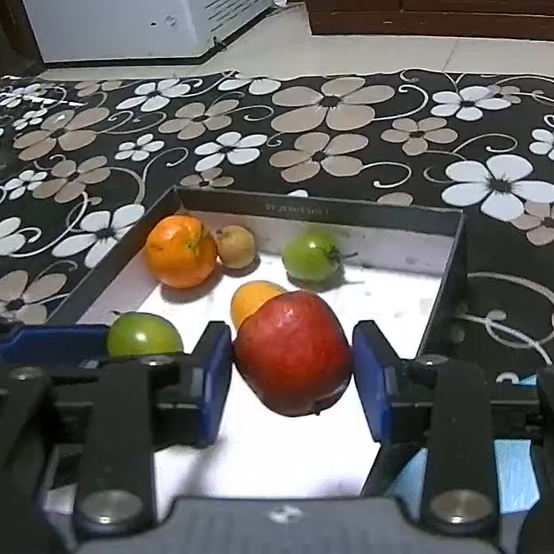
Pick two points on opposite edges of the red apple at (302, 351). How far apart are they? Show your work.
Real span ≈ 2.5 cm
Edge pixels: (247, 379), (343, 331)
Apparent span = √((343 − 247)² + (379 − 331)²) = 107 px
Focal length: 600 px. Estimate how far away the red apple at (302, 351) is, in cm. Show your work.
Distance from the camera = focal length × real span / apparent span = 600 × 2.5 / 107 = 14.0 cm
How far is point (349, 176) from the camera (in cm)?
40.3
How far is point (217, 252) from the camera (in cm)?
33.1
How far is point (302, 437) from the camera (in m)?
0.237
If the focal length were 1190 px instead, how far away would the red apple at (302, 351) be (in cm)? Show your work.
Distance from the camera = focal length × real span / apparent span = 1190 × 2.5 / 107 = 27.8 cm
